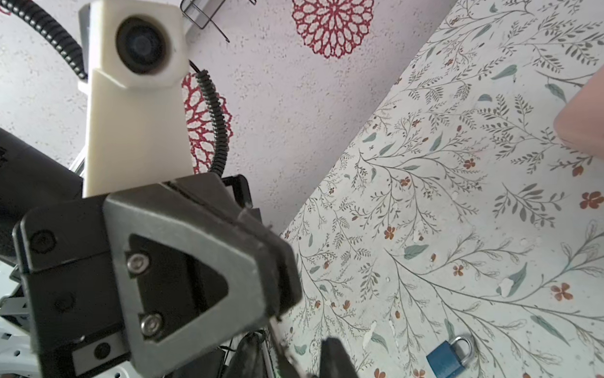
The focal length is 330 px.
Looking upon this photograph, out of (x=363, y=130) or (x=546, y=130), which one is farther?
(x=363, y=130)

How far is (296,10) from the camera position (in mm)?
604

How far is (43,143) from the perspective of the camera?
1.809ft

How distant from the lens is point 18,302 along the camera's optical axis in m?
0.227

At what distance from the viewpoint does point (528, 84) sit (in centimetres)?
39.2

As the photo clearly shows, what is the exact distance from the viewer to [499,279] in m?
0.309

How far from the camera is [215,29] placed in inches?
22.55

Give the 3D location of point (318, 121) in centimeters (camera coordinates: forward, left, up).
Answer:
(69.2, -3.4, 13.7)

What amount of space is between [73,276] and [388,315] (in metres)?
0.333

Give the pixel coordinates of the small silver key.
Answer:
[289, 373]

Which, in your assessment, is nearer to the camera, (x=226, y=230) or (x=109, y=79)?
(x=226, y=230)

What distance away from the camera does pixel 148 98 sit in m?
0.141

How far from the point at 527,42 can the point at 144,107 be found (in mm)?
487

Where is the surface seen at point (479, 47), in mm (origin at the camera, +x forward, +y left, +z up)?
(495, -270, 203)

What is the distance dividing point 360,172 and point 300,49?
0.263 m

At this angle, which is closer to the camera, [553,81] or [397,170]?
[553,81]

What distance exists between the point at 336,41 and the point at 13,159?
59.1cm

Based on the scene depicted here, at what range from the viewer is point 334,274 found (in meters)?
0.481
